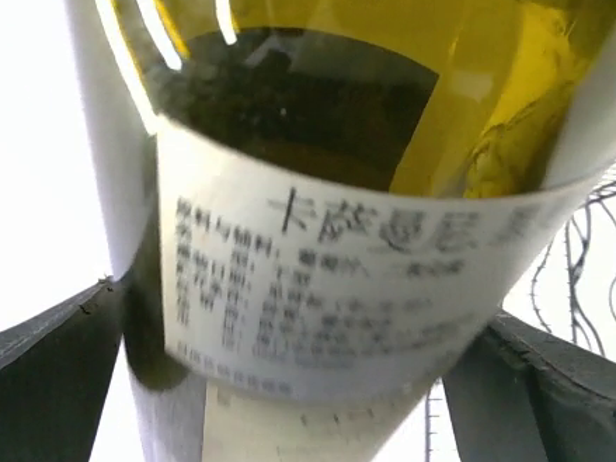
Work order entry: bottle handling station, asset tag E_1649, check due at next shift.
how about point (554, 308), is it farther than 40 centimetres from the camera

yes

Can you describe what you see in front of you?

A bottle holding yellowish liquid fills most of the view, with a pale label printed in dark Chinese characters. Dark gripper fingers show at the lower left and right, and the background is bright white. On the right there are some thin, dark, curving wire-like shapes.

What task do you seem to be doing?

I seem to be gripping or handling a bottle.

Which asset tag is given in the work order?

E_1649

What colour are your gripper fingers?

They are black or dark grey.

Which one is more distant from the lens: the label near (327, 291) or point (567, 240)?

point (567, 240)

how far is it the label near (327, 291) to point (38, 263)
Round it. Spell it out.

fifty-nine centimetres

